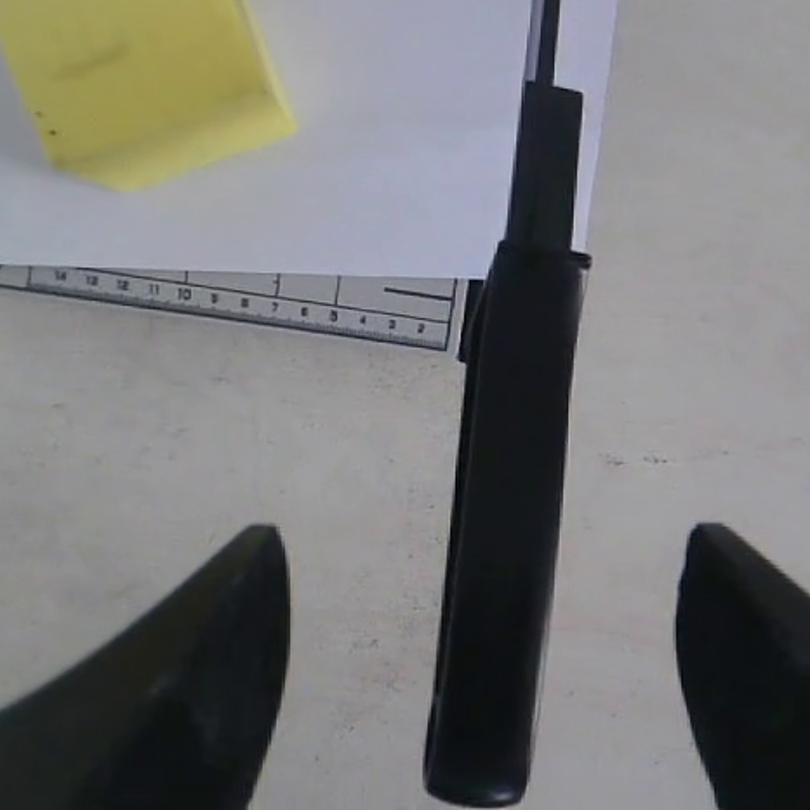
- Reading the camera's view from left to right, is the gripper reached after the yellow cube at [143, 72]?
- yes
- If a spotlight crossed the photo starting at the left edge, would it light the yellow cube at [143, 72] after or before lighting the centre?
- before
